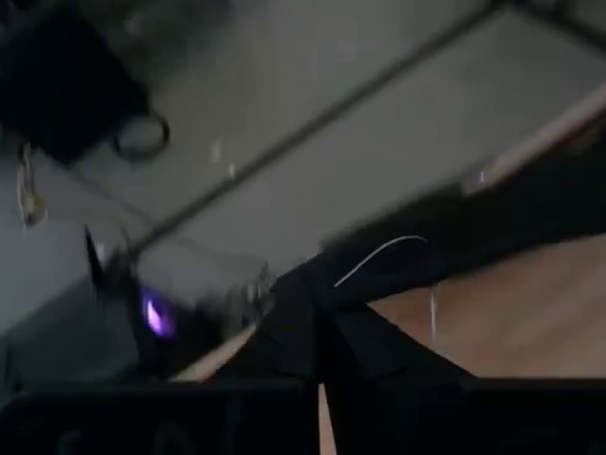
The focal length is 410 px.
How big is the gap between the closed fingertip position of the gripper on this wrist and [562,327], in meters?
0.457

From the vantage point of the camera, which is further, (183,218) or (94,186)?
(94,186)

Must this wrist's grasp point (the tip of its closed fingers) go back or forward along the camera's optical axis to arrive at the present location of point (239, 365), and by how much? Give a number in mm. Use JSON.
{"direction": "back", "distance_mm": 49}

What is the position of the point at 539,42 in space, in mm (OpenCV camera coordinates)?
(966, -757, 1723)

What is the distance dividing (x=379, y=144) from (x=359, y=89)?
0.341 metres

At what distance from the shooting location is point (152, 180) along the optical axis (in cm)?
192.7

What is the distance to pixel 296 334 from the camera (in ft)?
0.238

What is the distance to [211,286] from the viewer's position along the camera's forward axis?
1.559 m

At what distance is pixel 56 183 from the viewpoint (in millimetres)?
2107

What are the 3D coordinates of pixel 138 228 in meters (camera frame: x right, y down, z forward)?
(-0.746, 0.003, 1.807)

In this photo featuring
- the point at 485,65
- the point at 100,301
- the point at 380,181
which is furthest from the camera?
the point at 485,65

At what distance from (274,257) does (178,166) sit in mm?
735

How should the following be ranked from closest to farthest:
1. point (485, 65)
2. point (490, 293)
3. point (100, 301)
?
point (490, 293), point (100, 301), point (485, 65)

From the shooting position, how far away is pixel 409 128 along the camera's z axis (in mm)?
1678

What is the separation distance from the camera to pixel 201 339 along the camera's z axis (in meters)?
1.125

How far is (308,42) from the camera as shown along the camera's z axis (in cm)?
210.5

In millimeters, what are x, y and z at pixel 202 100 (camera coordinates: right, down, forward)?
(-524, -660, 2103)

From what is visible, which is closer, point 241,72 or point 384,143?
point 384,143

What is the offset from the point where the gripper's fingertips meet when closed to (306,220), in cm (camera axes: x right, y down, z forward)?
(0.6, -4.7, 147.8)

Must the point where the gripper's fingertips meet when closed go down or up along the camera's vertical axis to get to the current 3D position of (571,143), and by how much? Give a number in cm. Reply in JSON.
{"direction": "up", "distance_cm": 13.0}

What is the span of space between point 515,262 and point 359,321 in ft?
1.614

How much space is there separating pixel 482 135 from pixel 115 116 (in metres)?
1.787

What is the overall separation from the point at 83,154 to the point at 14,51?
0.574 meters

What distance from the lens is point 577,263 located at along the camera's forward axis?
1.599 feet

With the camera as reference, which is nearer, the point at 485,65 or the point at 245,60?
the point at 485,65

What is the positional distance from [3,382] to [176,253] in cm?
90.5

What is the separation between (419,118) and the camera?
169.0 cm
